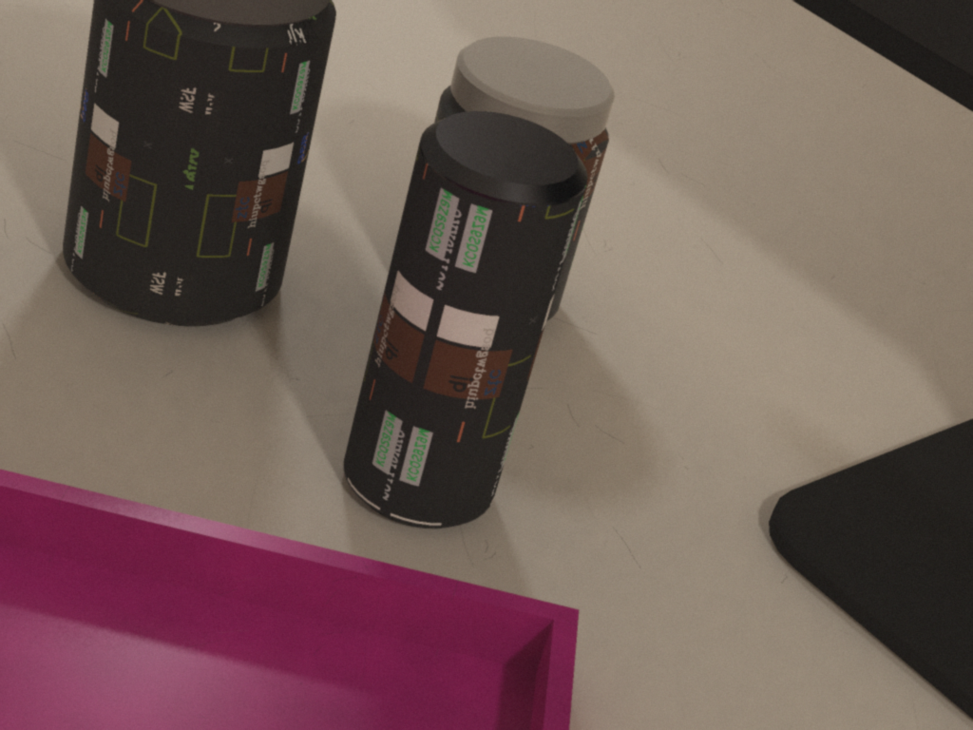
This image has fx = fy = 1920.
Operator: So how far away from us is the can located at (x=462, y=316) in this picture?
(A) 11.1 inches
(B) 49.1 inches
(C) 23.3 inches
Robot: C
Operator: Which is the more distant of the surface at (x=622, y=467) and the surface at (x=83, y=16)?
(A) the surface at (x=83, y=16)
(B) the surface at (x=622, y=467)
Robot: A
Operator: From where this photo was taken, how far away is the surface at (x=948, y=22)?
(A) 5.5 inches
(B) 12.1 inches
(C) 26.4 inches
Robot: C
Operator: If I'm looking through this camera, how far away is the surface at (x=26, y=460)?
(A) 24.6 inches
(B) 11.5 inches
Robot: A
